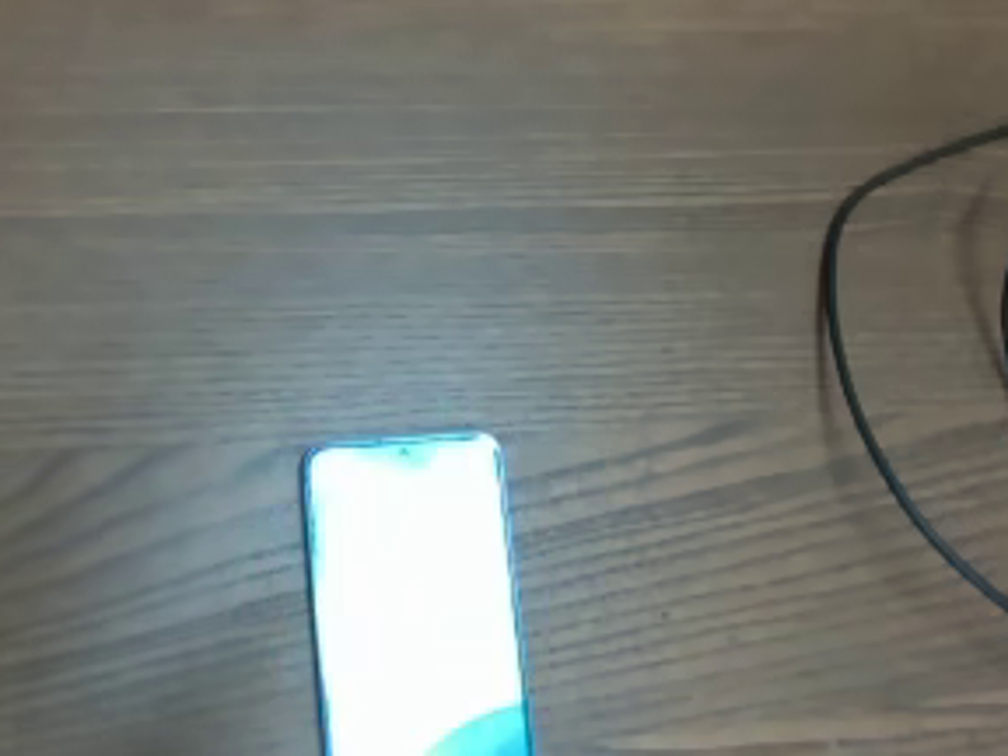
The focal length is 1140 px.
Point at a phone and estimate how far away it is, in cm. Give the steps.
Position in the image: (418, 628)
Endpoints: (318, 672), (524, 651)
Size in the image = √((524 − 318)² + (672 − 651)²) = 207 px
Real size ≈ 7.6 cm
Depth = focal length × real size / size in the image = 1140 × 7.6 / 207 = 41.9 cm
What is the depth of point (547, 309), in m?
0.465
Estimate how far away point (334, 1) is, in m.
0.475
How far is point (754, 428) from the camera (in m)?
0.474
